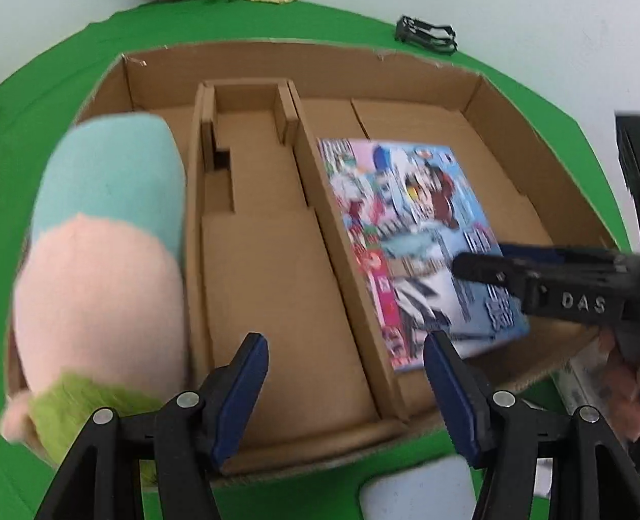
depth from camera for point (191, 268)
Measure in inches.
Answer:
5.1 inches.
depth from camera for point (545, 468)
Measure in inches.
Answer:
5.3 inches.
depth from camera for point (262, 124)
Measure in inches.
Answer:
9.0 inches.
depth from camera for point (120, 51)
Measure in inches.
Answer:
15.4 inches.
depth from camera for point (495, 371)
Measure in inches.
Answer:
7.1 inches.
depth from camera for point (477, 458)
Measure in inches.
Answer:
2.3 inches.
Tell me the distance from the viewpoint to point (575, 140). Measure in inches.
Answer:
19.4 inches.
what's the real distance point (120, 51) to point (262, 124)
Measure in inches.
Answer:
18.0 inches.
